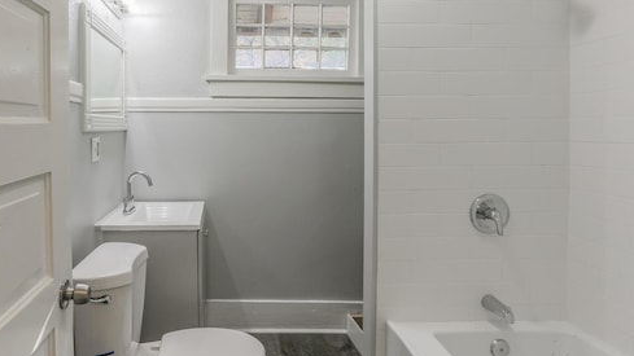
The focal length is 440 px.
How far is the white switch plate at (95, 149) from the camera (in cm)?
202.1
